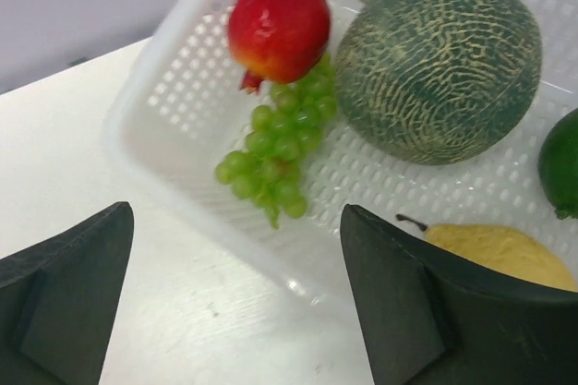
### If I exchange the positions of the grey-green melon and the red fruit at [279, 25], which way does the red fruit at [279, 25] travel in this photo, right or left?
right

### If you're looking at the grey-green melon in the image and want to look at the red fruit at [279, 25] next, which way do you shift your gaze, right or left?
left

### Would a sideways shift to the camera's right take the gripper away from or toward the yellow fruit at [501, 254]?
toward

